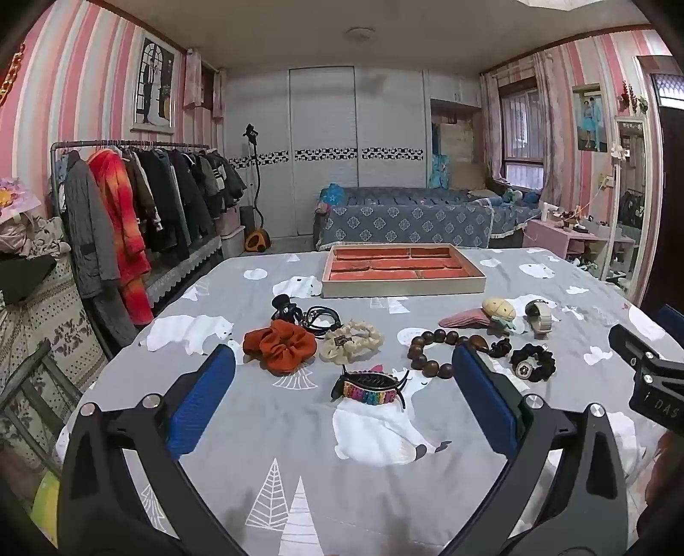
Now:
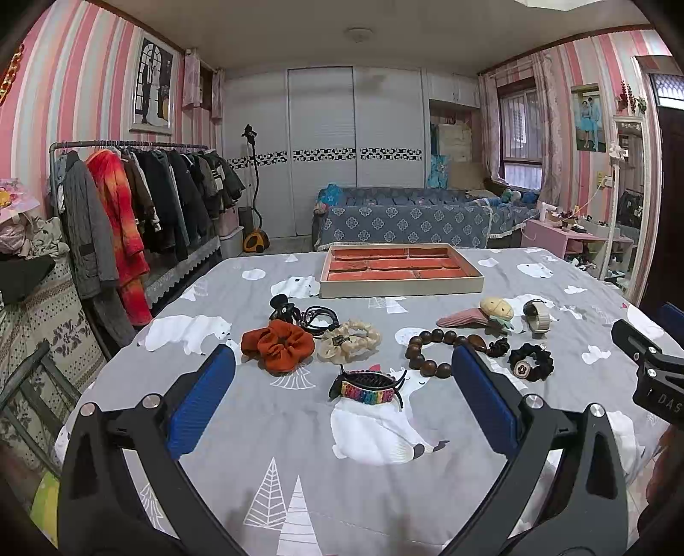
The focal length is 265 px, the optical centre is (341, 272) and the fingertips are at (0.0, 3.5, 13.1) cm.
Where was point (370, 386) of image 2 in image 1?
[372, 387]
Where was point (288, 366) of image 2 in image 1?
[290, 366]
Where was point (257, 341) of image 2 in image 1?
[259, 341]
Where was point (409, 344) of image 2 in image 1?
[411, 345]
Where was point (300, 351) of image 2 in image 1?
[302, 351]
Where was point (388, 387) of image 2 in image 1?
[390, 388]
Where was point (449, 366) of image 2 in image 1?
[451, 366]
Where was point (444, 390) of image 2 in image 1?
[446, 391]
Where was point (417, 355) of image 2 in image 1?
[420, 356]
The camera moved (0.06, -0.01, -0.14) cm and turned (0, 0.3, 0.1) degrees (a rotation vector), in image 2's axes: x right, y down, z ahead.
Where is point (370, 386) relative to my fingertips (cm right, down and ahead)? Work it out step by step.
Match in image 1: (372, 387)
Lens distortion: small
Without the rotation = (372, 387) rotated by (0, -0.3, -0.1) degrees = (371, 387)
Disparity in x = 371 - 370 = 1 px, too small to triangulate
Depth: about 26.8 cm
Right of the camera: about 3.1 cm
Down from the camera: about 12.4 cm
Offset = (right, down, depth) - fingertips = (3.1, 12.4, 26.8) - (0.0, 3.5, 13.1) = (3.1, 8.9, 13.7) cm
Would closing now pinch that exact spot? no
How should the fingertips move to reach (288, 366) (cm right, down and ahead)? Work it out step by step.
Match in image 1: (290, 366)
Lens distortion: small
Without the rotation = (290, 366) rotated by (0, -0.3, -0.1) degrees = (289, 366)
Disparity in x = 289 - 288 = 1 px, too small to triangulate
Depth: about 31.4 cm
Right of the camera: about -6.6 cm
Down from the camera: about 11.8 cm
Offset = (right, down, depth) - fingertips = (-6.6, 11.8, 31.4) - (0.0, 3.5, 13.1) = (-6.6, 8.3, 18.3) cm
Would closing now pinch that exact spot? no
